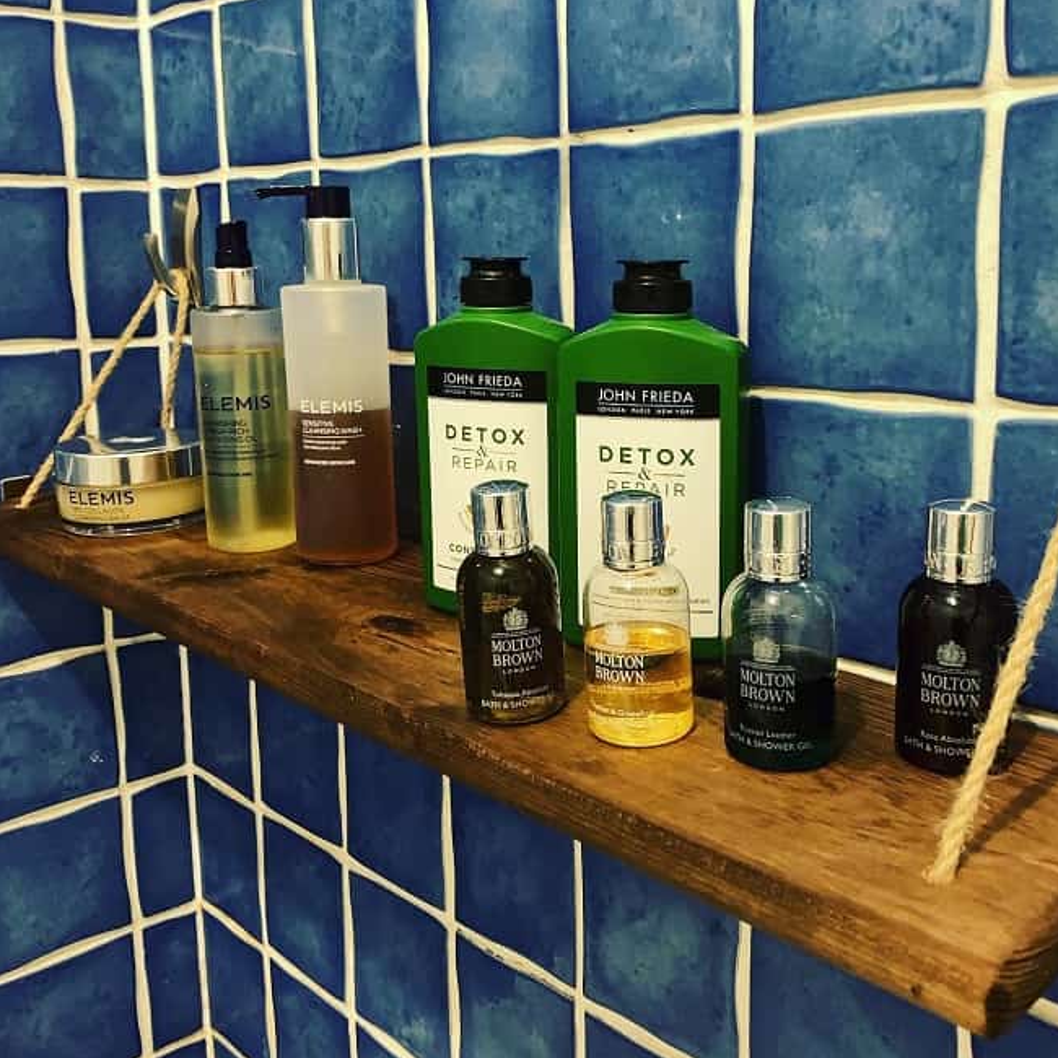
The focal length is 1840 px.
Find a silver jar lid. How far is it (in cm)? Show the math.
Position in the image: (127, 459)
Edge pixels: (56, 464), (199, 454)
Apparent size = sqrt((199 - 56)^2 + (464 - 454)^2) = 143 px
Physical size: about 8.3 cm
Distance = focal length * physical size / apparent size = 1840 * 8.3 / 143 = 106.8 cm
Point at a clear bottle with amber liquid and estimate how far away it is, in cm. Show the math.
Position in the image: (637, 630)
Edge pixels: (630, 490), (643, 744)
Apparent size = sqrt((643 - 630)^2 + (744 - 490)^2) = 254 px
Physical size: about 10.1 cm
Distance = focal length * physical size / apparent size = 1840 * 10.1 / 254 = 73.2 cm
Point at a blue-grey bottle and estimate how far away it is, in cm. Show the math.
Position in the image: (780, 645)
Edge pixels: (777, 498), (780, 769)
Apparent size = sqrt((780 - 777)^2 + (769 - 498)^2) = 271 px
Physical size: about 10.3 cm
Distance = focal length * physical size / apparent size = 1840 * 10.3 / 271 = 69.9 cm
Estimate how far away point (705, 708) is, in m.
0.764
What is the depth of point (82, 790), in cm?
122.0
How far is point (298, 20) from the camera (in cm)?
104.7
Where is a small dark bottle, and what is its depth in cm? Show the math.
Position in the image: (951, 640)
Edge pixels: (935, 770), (967, 500)
Apparent size = sqrt((967 - 935)^2 + (770 - 500)^2) = 272 px
Physical size: about 10.1 cm
Distance = focal length * physical size / apparent size = 1840 * 10.1 / 272 = 68.3 cm
